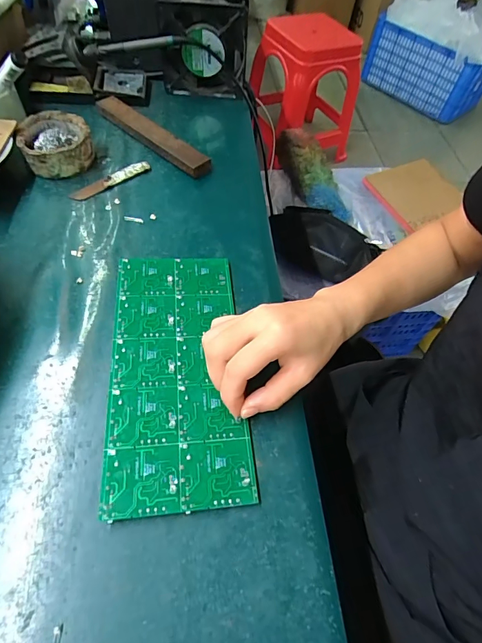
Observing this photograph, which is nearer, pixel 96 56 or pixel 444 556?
pixel 444 556

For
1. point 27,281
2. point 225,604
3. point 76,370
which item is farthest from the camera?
point 27,281

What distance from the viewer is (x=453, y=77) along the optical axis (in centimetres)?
198.6

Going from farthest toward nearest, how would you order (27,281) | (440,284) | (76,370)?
(440,284) → (27,281) → (76,370)

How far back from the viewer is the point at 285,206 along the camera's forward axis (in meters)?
0.974

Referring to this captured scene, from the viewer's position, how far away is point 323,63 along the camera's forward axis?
1424mm

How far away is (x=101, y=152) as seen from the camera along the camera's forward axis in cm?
49.1

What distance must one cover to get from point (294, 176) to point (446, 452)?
838 mm

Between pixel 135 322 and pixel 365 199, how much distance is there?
87.6cm

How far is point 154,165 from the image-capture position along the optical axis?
19.10 inches

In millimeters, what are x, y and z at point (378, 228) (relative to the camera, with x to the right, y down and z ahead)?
(353, -240, 973)

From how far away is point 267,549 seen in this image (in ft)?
0.879

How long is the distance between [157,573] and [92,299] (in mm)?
231

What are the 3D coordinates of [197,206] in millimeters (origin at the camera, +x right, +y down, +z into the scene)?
(-51, -137, 449)

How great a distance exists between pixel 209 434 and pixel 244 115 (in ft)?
1.629

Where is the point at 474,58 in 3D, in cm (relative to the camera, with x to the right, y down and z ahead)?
(112.8, -127.7, 178.5)

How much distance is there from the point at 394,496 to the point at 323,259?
1.738 feet

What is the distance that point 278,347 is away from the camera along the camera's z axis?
27.7 centimetres

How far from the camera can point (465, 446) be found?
30.1 cm

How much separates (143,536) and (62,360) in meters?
0.155

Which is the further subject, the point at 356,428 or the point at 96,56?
the point at 96,56

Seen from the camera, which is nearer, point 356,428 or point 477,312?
point 477,312

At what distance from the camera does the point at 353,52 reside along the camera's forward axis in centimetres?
145.9
